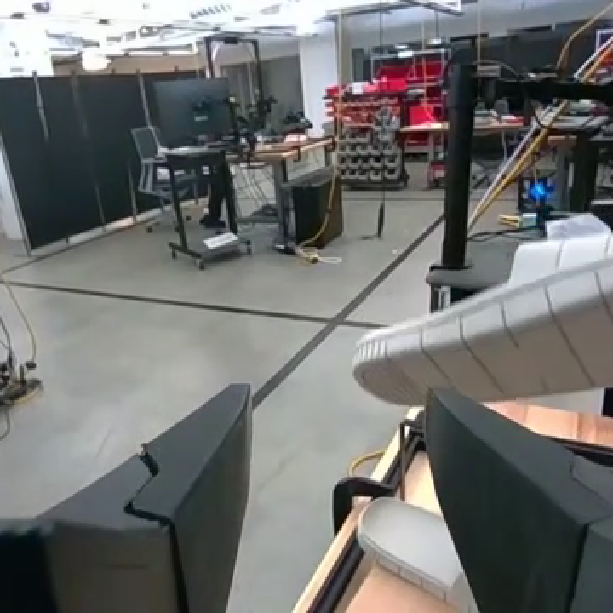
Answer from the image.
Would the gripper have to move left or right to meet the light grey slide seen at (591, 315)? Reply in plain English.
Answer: The lateral correction needed for the light grey slide seen at (591, 315) is to the right.
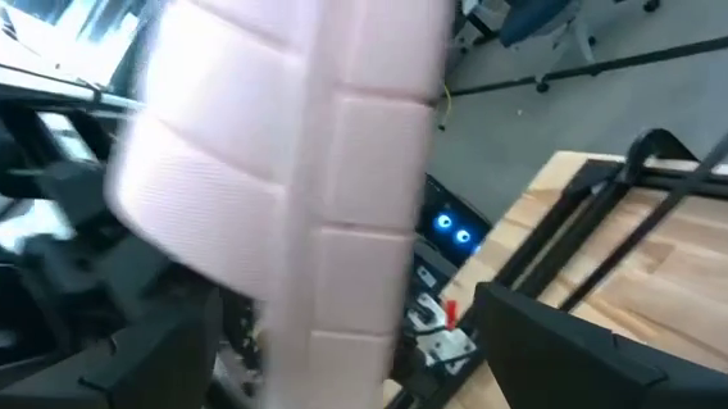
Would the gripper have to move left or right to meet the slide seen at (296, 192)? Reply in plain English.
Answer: The lateral correction needed for the slide seen at (296, 192) is to the left.
